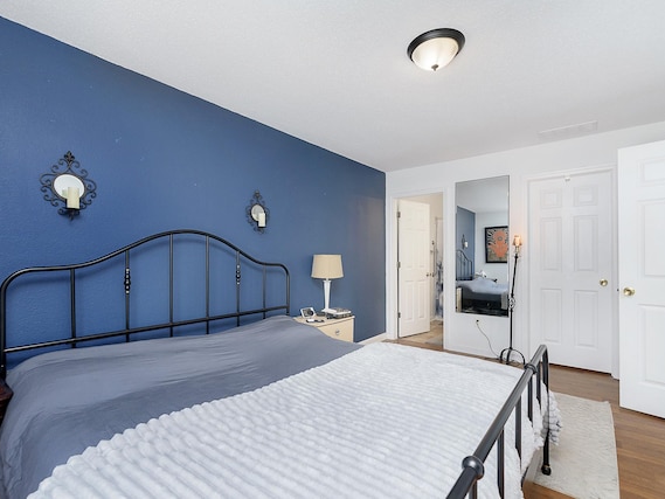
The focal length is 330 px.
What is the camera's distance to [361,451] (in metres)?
0.96

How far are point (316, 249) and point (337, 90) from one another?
169 centimetres

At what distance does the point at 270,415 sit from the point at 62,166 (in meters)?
1.81

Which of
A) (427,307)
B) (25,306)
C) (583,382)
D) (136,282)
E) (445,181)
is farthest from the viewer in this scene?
(427,307)

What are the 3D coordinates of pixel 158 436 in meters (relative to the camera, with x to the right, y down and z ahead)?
(-0.58, 0.62, 1.05)

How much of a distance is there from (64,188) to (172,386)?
1.30 meters

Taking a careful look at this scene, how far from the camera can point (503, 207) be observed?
399 centimetres

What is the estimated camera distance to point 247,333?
2.19 metres

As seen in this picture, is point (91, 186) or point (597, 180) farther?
point (597, 180)

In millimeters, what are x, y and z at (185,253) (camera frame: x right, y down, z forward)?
(-1107, 26, 2389)

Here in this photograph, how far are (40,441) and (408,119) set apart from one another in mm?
3105

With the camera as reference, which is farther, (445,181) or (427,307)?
(427,307)

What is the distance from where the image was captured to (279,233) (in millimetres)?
3159

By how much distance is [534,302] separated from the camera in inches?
151

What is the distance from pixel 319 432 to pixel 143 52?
2273 mm

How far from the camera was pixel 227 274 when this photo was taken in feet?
8.73

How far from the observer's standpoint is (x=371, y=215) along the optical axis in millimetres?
4541

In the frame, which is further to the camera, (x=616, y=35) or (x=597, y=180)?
(x=597, y=180)

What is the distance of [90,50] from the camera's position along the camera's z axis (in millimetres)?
1895

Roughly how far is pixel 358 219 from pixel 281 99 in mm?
2049

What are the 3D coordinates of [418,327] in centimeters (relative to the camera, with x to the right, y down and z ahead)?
(135, 123, 516)

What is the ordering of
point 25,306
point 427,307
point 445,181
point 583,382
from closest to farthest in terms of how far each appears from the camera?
point 25,306, point 583,382, point 445,181, point 427,307

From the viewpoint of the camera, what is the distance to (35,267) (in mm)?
1685
